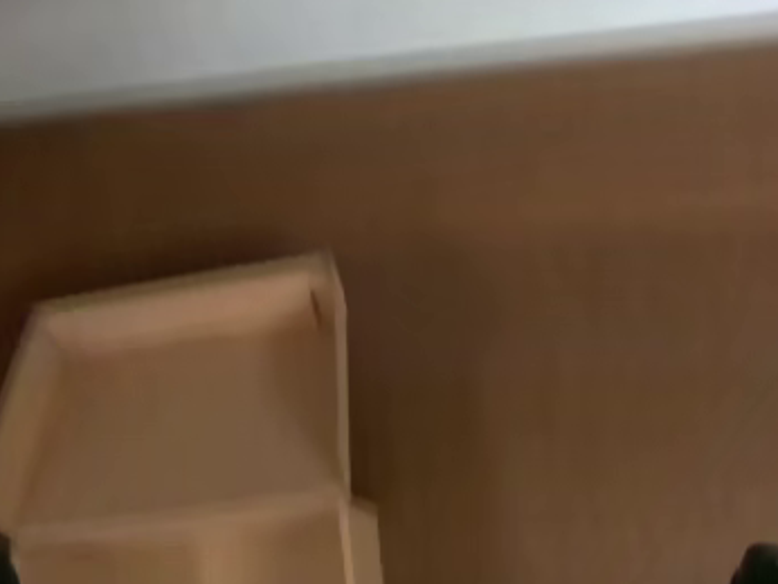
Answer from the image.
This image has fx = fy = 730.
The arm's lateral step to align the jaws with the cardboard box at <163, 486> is 12.9 centimeters left.
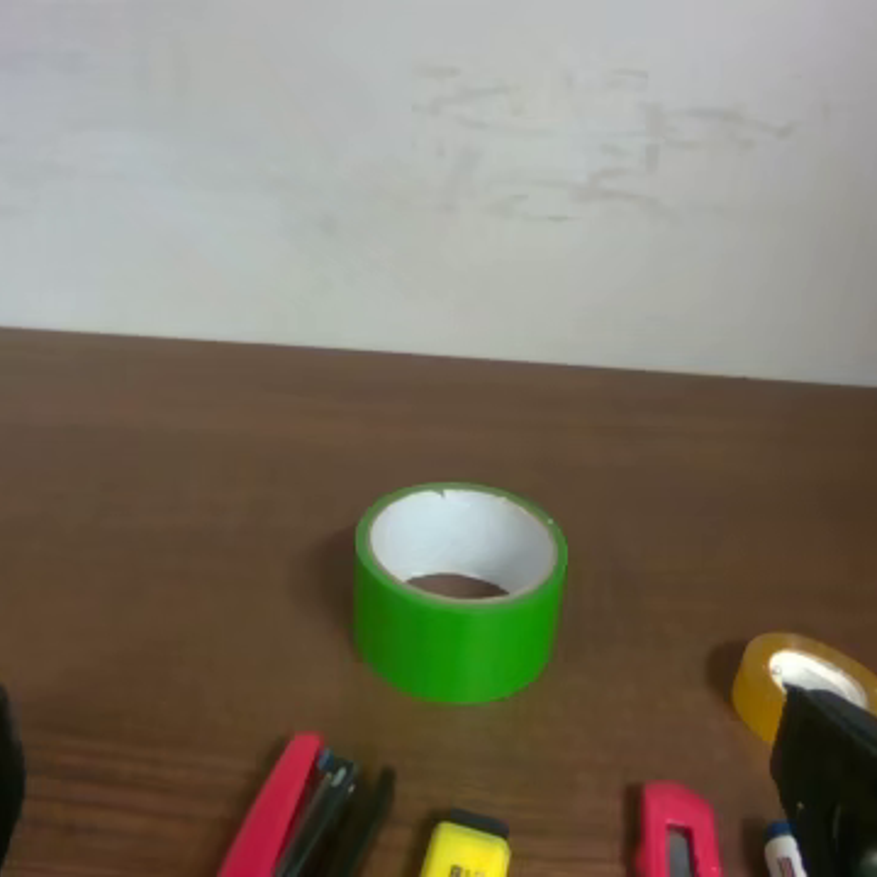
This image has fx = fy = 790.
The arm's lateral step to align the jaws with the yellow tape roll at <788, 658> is 15.7 centimeters right.
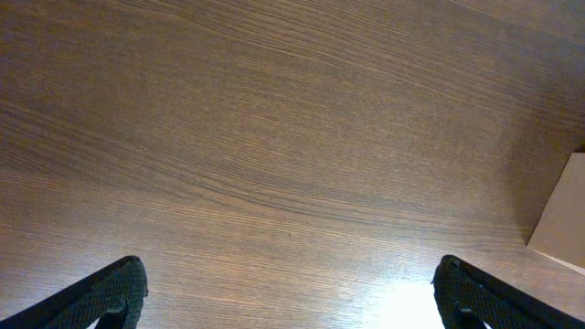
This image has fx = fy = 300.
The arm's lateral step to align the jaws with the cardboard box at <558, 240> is 32.0 centimeters right.
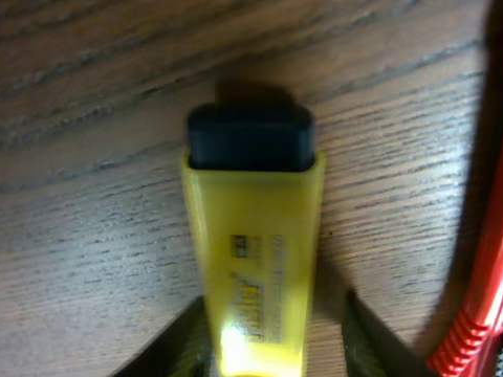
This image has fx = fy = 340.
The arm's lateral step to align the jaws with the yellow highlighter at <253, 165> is 0.4 centimeters left.
